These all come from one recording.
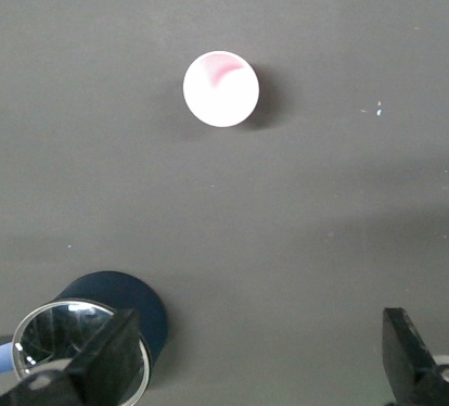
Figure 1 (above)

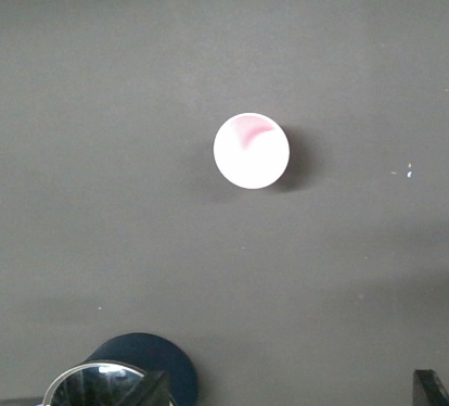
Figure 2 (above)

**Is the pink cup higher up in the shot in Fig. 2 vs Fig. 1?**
No

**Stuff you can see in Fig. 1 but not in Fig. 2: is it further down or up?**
Down

